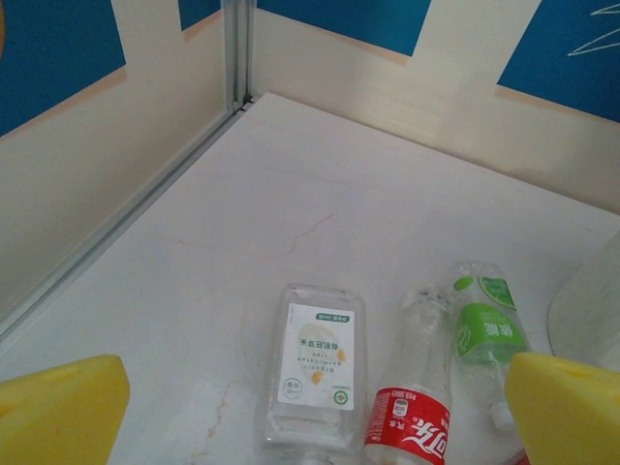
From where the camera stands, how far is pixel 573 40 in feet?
1.517

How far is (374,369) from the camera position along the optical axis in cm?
37.0

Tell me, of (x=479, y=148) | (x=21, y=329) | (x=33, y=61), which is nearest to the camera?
(x=33, y=61)

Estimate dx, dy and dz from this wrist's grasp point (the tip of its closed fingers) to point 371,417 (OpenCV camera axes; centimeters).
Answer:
(4.9, 11.8, 22.0)

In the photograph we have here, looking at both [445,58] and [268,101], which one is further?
[268,101]

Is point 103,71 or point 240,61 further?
point 240,61

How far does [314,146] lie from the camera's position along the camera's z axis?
0.584 m

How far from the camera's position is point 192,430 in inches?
12.37

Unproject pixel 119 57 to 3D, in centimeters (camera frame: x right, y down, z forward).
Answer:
(-20.9, -19.1, 41.3)

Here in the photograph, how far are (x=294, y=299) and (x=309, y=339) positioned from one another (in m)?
0.039

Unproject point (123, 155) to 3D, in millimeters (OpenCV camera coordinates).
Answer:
(-236, -96, 478)

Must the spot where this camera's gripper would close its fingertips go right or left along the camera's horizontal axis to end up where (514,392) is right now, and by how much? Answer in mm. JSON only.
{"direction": "right", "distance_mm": 47}

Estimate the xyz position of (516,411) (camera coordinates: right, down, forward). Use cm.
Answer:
(4.9, 4.3, 8.9)

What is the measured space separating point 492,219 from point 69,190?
1.761 feet

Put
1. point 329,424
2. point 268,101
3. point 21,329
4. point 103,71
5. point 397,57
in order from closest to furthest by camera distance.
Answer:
point 329,424 → point 21,329 → point 103,71 → point 397,57 → point 268,101

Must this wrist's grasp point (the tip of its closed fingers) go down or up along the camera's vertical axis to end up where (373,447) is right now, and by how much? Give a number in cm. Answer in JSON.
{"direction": "down", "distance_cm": 12.8}

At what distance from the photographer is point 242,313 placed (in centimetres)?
39.0

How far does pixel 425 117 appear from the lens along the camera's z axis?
598 mm

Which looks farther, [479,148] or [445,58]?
[479,148]

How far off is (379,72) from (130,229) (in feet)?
1.371

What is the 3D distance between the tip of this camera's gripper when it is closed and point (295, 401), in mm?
221

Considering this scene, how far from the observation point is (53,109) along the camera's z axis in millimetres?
362

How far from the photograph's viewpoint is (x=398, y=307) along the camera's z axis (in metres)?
0.395

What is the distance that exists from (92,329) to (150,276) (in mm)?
74

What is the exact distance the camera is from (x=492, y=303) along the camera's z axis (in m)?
0.370

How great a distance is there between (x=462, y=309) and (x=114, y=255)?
0.370 meters

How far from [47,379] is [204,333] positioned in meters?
0.305
